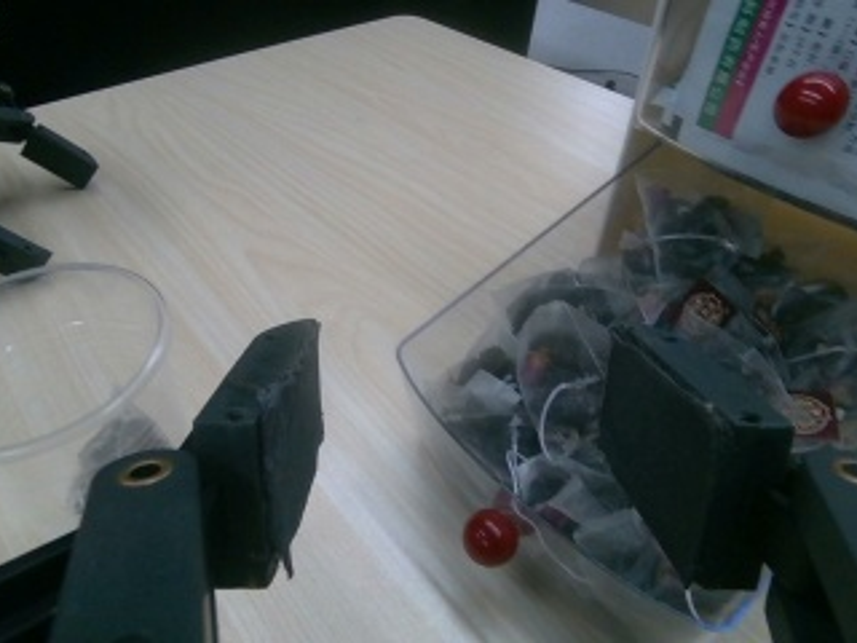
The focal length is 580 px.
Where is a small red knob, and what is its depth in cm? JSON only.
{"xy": [491, 534], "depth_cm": 17.5}
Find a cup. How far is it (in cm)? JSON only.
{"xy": [4, 363], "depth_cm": 17.8}
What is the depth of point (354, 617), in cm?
19.2
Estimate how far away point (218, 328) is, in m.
0.288
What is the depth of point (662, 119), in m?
0.206
